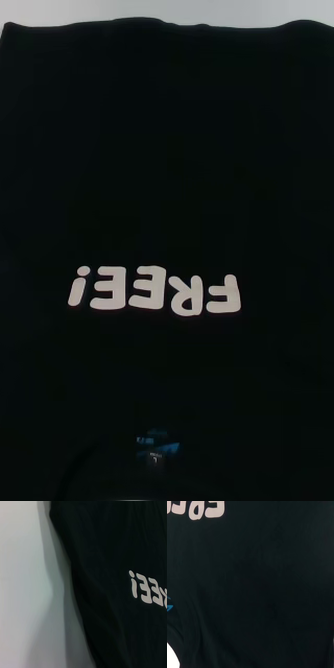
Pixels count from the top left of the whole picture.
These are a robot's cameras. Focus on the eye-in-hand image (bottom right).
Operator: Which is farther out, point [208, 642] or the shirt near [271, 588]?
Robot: point [208, 642]
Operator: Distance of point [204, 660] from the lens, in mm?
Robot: approx. 271mm
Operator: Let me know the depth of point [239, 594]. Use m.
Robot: approx. 0.255m
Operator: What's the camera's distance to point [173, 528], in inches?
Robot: approx. 13.2in
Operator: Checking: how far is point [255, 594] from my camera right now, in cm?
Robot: approx. 24.2cm
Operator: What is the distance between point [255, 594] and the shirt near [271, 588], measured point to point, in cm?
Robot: approx. 2.1cm
